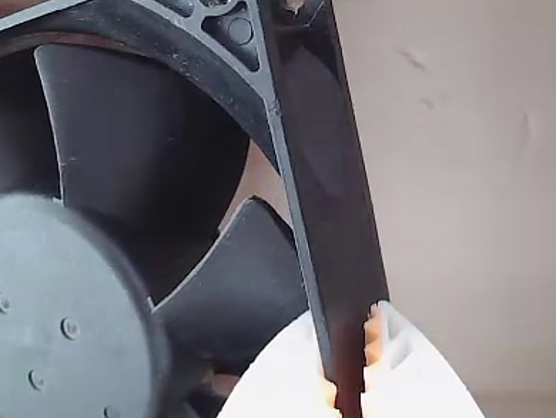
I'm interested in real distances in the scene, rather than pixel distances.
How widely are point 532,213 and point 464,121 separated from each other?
0.110 feet

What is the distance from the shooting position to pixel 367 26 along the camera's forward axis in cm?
23.3

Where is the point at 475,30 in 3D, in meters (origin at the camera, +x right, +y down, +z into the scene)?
(0.057, -0.052, 0.220)

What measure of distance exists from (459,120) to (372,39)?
0.036 m

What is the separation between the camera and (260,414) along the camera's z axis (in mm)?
123

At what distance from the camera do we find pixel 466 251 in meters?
0.227

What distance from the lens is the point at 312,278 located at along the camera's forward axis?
131mm

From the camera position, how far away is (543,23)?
212 millimetres

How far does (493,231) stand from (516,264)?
0.47 inches

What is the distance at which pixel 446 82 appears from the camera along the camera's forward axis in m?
0.225

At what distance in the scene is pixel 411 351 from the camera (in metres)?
0.134

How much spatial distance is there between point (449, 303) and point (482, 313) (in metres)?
0.010

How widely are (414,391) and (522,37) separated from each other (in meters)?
0.130

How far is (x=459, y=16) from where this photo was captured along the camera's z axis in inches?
8.72

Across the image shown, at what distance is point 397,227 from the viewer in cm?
23.5

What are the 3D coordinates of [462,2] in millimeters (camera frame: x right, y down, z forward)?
(54, -61, 221)

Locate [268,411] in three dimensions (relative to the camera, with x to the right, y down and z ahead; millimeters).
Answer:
(-2, 33, 123)
